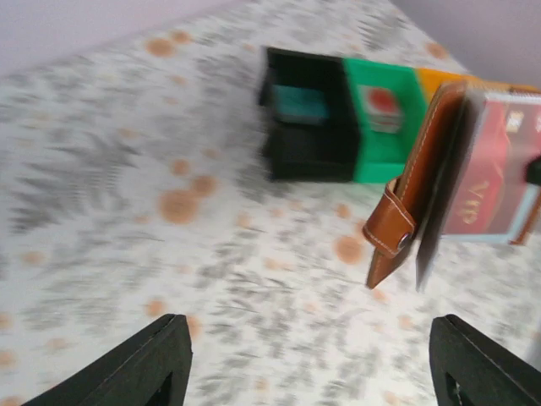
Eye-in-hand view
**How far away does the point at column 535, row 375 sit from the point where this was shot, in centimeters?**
6

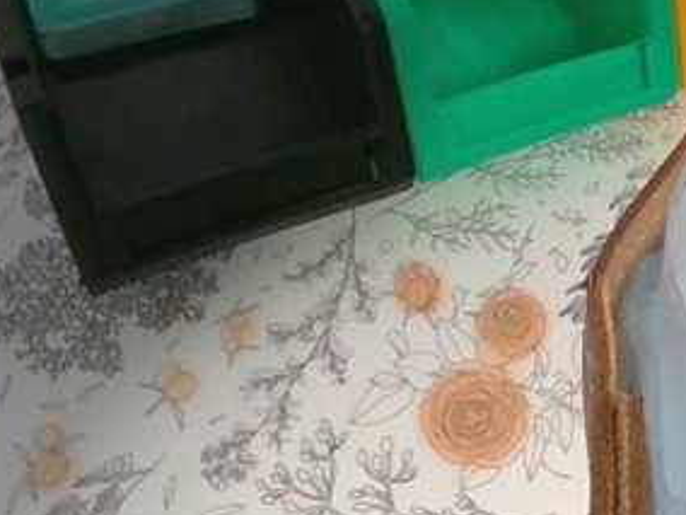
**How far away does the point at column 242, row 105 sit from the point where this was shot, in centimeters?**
45

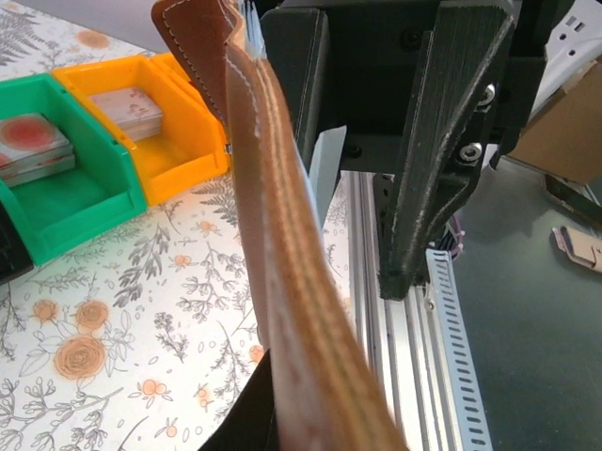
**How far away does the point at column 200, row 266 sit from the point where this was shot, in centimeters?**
45

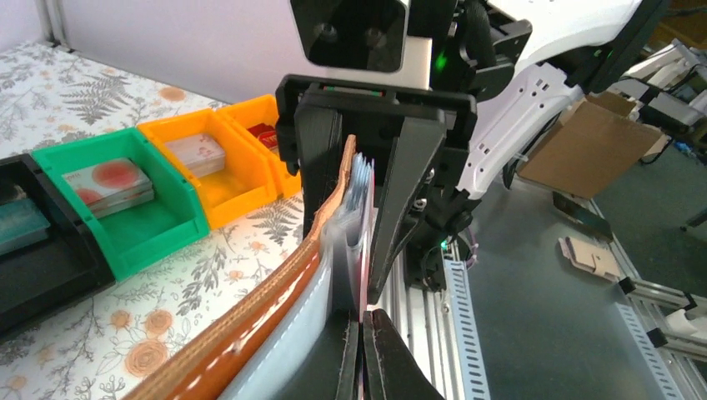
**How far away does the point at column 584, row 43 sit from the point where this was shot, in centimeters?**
36

